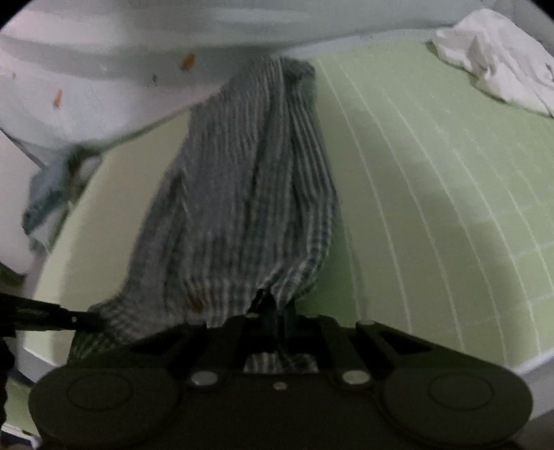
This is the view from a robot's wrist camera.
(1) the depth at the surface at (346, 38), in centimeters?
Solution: Approximately 47.1 cm
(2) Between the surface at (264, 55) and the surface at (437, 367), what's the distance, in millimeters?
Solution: Approximately 673 mm
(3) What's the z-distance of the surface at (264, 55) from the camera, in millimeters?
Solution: Approximately 510 mm
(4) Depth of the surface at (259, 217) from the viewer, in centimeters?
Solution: Approximately 25.1 cm
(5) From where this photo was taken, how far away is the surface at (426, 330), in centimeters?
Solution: Approximately 16.3 cm
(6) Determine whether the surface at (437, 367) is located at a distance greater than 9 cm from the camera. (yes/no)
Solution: No
